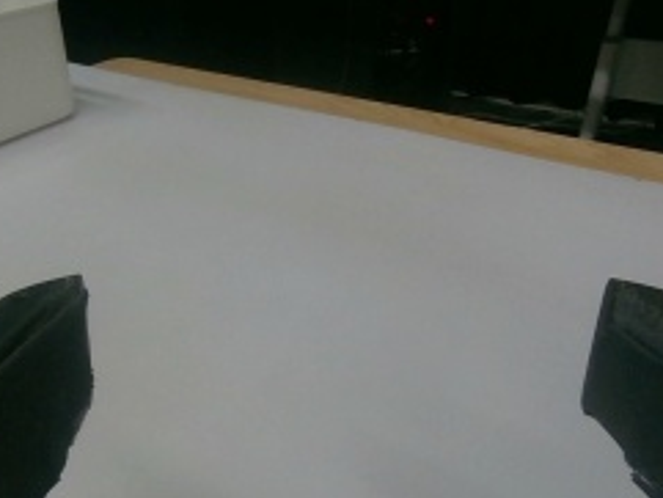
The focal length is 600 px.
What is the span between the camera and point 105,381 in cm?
24.0

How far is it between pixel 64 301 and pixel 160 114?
0.455 m

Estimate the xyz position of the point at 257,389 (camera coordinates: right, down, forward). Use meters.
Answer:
(-0.031, 0.057, 0.239)

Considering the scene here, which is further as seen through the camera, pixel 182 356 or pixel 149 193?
pixel 149 193

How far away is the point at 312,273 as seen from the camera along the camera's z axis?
30.9 centimetres

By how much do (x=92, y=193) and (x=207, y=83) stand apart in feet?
0.956

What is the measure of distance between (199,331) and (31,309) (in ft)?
0.645

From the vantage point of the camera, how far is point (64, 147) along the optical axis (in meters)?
0.449

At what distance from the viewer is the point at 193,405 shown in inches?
9.06

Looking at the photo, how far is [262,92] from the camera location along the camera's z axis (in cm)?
61.2

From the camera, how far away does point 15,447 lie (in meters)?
0.066

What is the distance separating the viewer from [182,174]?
406 mm

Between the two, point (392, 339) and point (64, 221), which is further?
point (64, 221)

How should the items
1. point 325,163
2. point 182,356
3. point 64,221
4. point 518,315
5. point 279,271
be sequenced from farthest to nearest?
point 325,163, point 64,221, point 279,271, point 518,315, point 182,356

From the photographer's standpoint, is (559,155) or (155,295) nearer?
(155,295)

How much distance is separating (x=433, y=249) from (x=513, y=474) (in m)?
0.144

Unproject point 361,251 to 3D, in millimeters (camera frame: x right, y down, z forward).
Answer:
(15, 2, 328)

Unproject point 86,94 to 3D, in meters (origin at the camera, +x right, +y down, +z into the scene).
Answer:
(-0.232, -0.145, 0.551)

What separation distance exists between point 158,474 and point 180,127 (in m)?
0.337

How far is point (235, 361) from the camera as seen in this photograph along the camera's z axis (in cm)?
25.2

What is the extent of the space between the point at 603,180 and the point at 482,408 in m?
0.229

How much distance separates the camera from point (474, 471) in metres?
0.209

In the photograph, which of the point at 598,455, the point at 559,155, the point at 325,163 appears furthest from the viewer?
the point at 559,155
